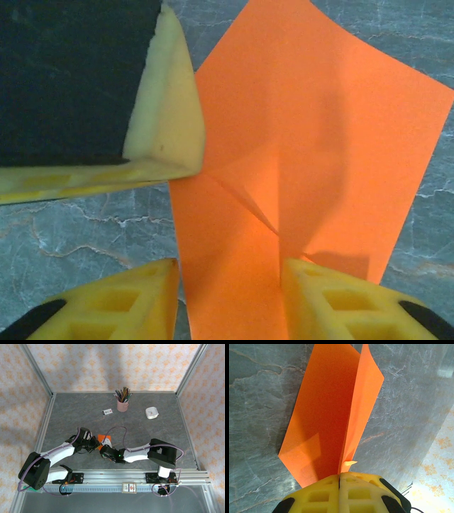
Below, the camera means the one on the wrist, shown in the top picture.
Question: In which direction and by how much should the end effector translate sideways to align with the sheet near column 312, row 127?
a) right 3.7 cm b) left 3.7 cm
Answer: a)

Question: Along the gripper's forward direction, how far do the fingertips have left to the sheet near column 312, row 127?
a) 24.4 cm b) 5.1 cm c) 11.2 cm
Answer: b)

